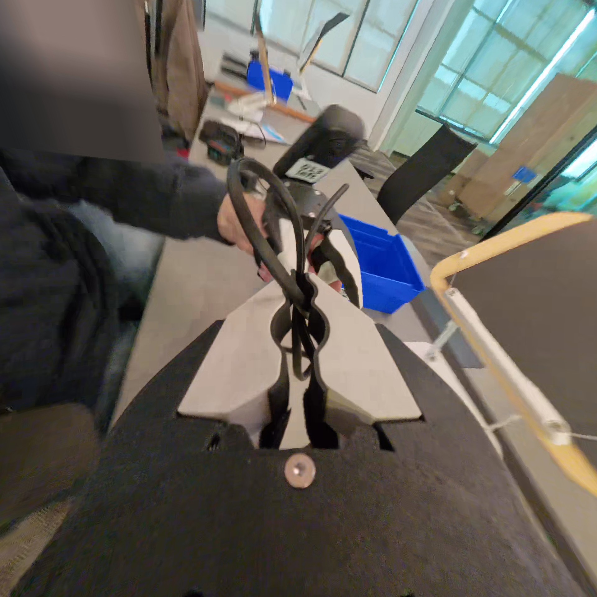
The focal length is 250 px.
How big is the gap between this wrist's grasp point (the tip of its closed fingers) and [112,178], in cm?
31.5

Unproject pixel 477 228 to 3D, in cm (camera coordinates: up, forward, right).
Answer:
(95.1, 341.4, 243.5)

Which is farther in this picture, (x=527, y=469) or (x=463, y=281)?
(x=527, y=469)

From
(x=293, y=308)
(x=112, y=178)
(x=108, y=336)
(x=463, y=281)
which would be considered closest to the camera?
(x=293, y=308)

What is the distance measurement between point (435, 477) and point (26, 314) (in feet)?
1.141

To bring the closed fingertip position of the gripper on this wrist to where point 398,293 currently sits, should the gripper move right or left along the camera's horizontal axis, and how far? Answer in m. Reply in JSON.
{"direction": "right", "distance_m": 0.208}

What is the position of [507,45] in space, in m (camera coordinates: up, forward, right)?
(4.020, 3.986, 3.323)

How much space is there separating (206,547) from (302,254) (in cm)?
12.3

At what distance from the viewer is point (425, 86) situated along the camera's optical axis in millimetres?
4184

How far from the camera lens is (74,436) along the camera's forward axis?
22.3cm

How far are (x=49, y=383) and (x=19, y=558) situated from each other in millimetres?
176

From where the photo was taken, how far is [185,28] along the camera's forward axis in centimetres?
140.9

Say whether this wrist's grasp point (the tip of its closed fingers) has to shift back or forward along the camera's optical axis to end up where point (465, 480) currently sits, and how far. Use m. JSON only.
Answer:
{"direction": "back", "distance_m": 0.101}

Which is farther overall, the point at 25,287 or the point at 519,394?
the point at 519,394

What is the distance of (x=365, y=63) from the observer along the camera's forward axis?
4179 mm

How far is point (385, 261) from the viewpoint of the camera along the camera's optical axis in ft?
2.191

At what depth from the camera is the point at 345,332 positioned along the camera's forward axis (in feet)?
0.294

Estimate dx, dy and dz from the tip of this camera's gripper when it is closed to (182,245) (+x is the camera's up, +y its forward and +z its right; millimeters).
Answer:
(94, 363, -239)

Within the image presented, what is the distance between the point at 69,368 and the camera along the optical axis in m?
0.304

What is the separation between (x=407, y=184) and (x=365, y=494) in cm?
147.0

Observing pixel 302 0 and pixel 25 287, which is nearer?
pixel 25 287

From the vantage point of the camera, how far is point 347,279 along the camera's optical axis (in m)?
0.255

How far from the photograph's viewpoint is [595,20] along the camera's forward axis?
375.8 centimetres

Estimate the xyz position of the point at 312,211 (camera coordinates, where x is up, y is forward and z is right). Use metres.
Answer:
(0.092, 0.264, 0.015)

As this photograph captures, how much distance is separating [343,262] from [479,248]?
303 millimetres

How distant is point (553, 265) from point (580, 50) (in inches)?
264.30

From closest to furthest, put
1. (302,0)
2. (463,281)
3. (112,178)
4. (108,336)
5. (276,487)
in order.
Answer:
(276,487) → (112,178) → (108,336) → (463,281) → (302,0)
